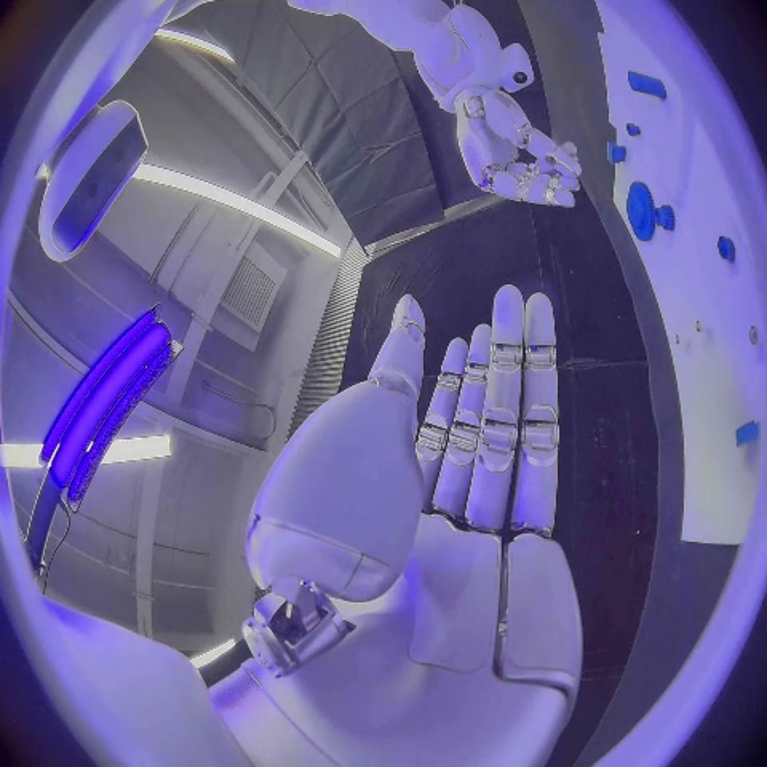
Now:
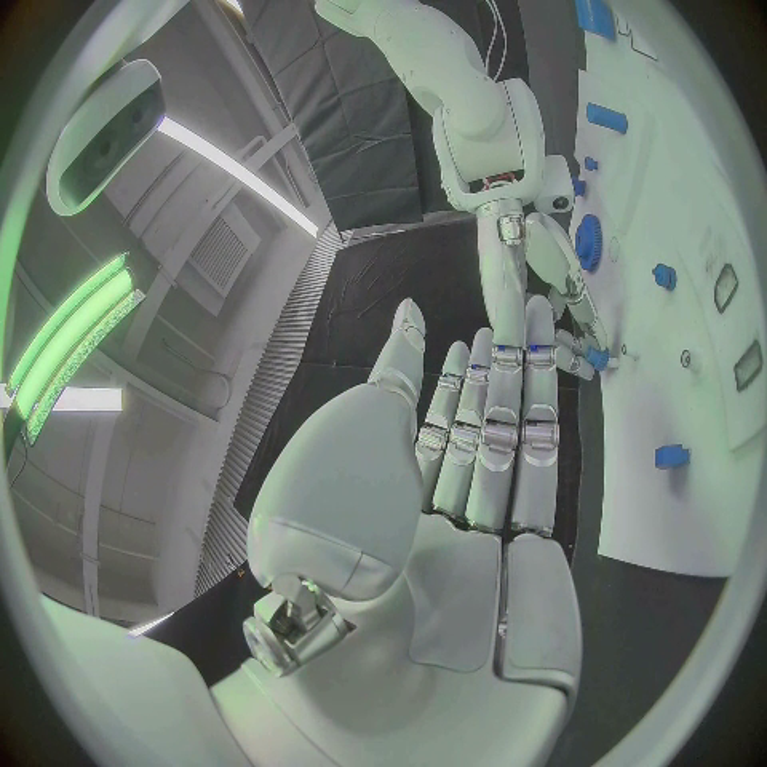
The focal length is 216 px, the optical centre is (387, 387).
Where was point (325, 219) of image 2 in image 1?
[346, 238]
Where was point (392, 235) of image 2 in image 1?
[416, 239]
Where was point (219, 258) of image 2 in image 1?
[249, 295]
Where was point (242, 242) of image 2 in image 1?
[269, 276]
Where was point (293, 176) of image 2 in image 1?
[308, 203]
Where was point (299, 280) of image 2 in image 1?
[329, 302]
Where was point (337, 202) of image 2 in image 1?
[357, 217]
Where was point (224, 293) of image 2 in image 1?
[258, 328]
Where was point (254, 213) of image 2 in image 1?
[277, 246]
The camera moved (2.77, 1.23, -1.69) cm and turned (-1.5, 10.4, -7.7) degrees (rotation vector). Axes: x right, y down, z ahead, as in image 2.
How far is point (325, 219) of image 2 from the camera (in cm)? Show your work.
Same point in image 1: (346, 238)
Lens distortion: too large to triangulate
Depth ~ 192.2 cm
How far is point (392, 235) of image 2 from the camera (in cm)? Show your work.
Same point in image 1: (416, 239)
Lens distortion: too large to triangulate
Depth ~ 127.2 cm
